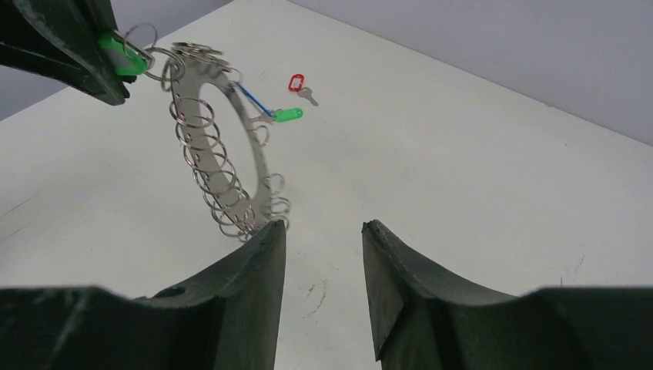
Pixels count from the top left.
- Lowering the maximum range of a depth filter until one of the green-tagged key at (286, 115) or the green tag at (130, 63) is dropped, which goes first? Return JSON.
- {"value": "the green-tagged key"}
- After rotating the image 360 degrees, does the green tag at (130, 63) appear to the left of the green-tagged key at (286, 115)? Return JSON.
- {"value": "yes"}
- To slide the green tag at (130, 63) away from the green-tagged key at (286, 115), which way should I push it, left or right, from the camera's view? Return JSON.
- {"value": "left"}
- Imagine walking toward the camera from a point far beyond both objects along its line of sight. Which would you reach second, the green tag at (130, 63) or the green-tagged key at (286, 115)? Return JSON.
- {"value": "the green tag"}
